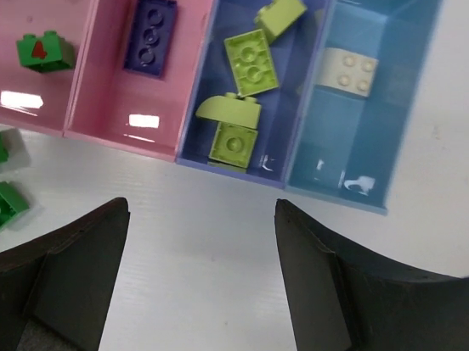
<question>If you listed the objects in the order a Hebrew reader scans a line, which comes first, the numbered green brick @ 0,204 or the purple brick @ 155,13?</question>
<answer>the purple brick</answer>
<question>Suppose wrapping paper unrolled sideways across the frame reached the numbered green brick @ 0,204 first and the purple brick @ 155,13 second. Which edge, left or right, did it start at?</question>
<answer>left</answer>
